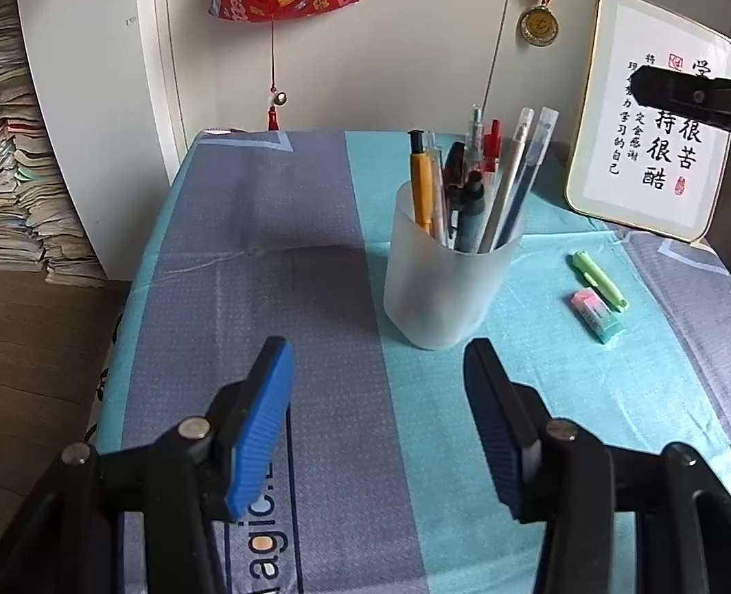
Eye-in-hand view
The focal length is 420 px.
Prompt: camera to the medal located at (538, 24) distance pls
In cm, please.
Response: 51.8 centimeters

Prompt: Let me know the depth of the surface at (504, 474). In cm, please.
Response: 7.5 centimeters

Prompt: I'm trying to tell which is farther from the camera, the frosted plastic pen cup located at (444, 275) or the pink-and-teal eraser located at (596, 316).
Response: The pink-and-teal eraser

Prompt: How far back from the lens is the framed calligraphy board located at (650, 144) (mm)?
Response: 339 millimeters

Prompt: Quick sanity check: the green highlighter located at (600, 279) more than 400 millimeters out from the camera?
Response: No

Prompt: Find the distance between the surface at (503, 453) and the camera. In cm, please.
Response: 7.7 centimeters

